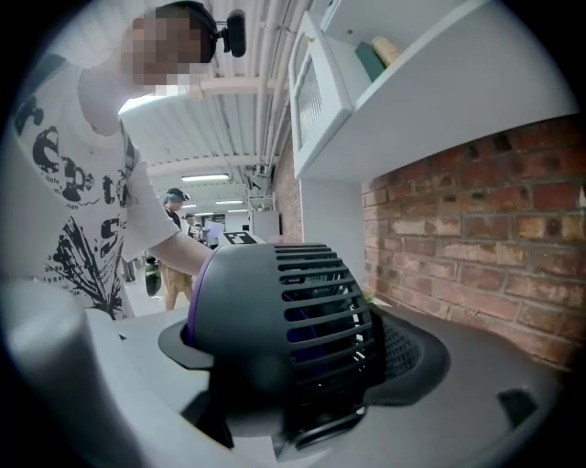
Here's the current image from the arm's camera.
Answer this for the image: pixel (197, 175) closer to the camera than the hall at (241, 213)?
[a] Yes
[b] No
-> a
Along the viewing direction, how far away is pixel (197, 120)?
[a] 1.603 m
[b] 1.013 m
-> a
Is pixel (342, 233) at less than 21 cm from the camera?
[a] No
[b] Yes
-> a
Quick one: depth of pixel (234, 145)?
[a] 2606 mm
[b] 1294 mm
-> a
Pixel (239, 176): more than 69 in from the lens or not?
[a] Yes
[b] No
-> a
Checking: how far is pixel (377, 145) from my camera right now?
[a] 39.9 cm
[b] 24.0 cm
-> b
